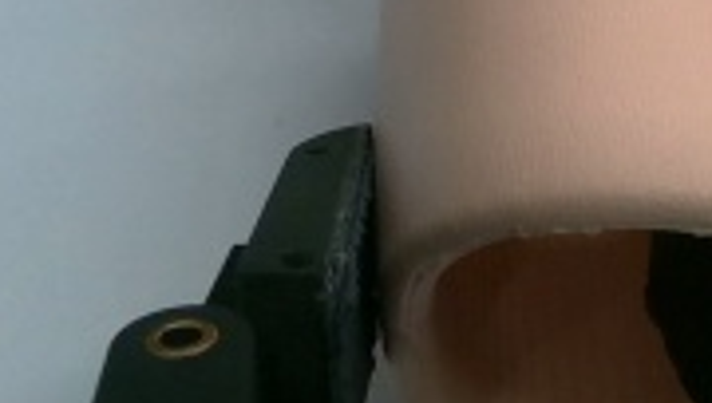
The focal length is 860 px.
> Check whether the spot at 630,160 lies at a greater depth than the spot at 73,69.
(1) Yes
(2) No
2
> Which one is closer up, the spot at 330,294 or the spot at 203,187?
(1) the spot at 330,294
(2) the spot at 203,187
1
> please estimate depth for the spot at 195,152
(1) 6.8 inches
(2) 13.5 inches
1
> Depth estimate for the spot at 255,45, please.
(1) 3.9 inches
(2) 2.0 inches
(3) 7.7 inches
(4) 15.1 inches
3
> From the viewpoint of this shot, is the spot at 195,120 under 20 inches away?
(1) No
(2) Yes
2
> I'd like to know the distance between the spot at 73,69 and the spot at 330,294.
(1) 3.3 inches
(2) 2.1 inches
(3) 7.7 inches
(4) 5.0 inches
4
